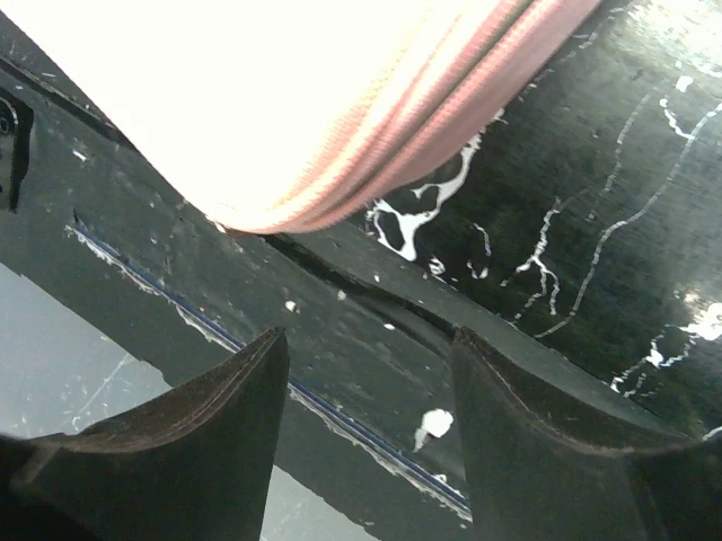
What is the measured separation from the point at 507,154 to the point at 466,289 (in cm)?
5.7

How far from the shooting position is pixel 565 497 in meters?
0.060

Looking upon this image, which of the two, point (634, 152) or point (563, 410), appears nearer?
point (563, 410)

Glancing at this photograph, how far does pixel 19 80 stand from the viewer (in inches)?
11.08

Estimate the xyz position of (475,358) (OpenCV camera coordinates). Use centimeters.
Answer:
(2.7, 2.1, 11.4)

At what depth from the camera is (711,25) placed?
14.6 centimetres

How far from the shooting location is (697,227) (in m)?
0.163

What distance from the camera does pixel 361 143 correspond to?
4.02 inches

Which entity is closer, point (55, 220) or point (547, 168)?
point (547, 168)

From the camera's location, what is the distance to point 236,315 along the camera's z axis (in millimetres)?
261

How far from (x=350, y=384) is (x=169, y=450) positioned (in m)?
0.183

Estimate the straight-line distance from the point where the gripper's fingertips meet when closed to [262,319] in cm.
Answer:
11.6

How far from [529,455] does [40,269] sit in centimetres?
33.5

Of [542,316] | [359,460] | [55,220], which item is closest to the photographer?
[542,316]

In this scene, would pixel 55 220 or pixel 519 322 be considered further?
pixel 55 220

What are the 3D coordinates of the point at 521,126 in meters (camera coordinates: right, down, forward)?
(0.059, -0.052, 0.176)

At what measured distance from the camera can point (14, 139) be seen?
285mm

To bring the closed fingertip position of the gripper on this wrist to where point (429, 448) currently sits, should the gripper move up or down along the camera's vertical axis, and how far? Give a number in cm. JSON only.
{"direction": "down", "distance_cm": 6.7}

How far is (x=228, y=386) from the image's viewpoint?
0.319 ft

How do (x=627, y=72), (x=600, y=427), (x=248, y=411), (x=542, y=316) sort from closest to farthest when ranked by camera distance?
(x=600, y=427), (x=248, y=411), (x=627, y=72), (x=542, y=316)

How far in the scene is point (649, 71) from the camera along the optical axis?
15.6 cm

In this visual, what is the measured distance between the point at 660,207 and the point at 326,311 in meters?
0.147

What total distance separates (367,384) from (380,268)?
0.060 metres

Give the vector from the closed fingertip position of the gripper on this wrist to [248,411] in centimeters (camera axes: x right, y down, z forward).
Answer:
(-2.0, 1.1, -4.5)

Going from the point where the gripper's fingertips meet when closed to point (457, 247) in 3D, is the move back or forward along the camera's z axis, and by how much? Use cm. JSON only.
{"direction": "forward", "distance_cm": 5.0}

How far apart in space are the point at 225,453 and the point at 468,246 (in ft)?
0.446

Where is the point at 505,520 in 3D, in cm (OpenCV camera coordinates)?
(2.6, 4.5, 8.7)
